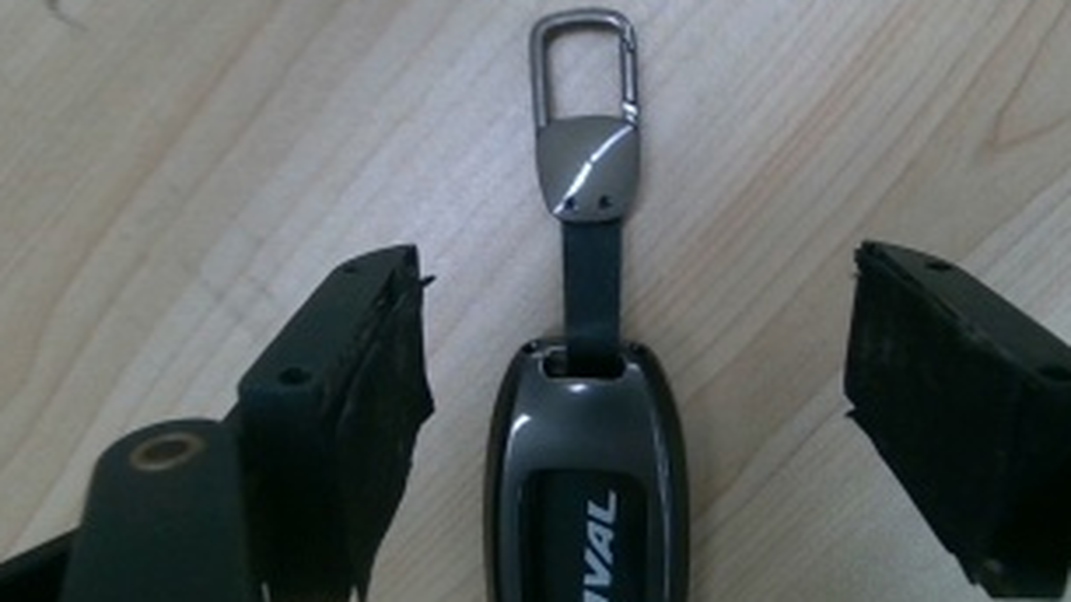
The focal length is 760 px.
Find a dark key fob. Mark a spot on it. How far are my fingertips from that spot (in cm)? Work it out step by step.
Where the fingertips would meet: pixel (625, 306), depth ≈ 11.4 cm
Dark key fob: pixel (589, 484), depth ≈ 15.2 cm
Ahead = object depth - fingertip depth = 15.2 - 11.4 = 3.8 cm
Right of the fingertips ≈ -0.4 cm
Down from the fingertips ≈ 3.8 cm
Straight-line distance = √(ahead² + right² + down²) = √(3.8² + (-0.4)² + 3.8²) = 5.4 cm
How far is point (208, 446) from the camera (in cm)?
6.7
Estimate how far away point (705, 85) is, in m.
0.154
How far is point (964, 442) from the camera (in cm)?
7.8
